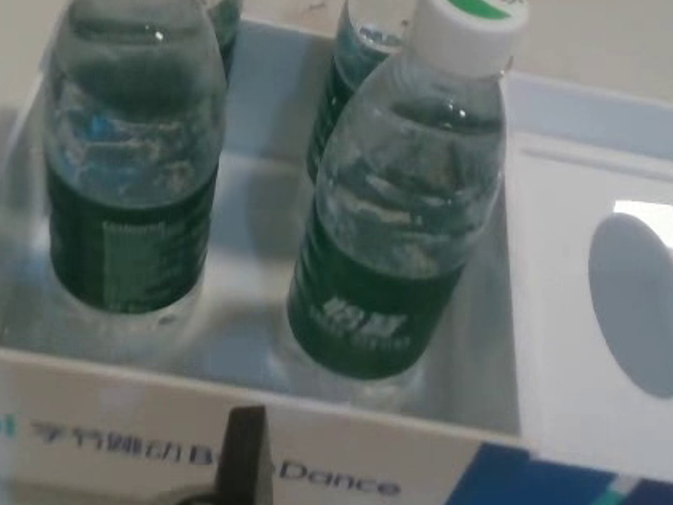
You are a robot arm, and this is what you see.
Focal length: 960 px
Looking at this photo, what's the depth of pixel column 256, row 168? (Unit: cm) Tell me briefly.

Estimated at 47.7 centimeters.

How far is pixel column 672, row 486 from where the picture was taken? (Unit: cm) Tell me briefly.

Roughly 32.7 centimeters from the viewpoint.

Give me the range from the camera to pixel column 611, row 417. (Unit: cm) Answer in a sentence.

I'd say 33.6 centimeters.

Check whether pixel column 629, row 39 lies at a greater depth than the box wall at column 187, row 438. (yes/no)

yes

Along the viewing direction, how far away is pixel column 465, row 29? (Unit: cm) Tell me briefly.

About 27.1 centimeters from the camera.

